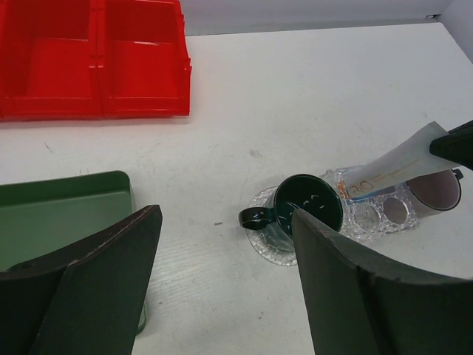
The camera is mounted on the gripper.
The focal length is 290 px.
Looking down the gripper's axis, how far ahead of the tips is the red three-compartment bin @ <102, 36>, in cm? Answer in a sentence.
The forward distance from the fingertips along the tool axis to the red three-compartment bin @ <102, 36> is 31.4 cm.
The red three-compartment bin @ <102, 36> is on the left or the right of the end effector? Answer in a sentence.
Horizontally, the red three-compartment bin @ <102, 36> is offset from the gripper to the left.
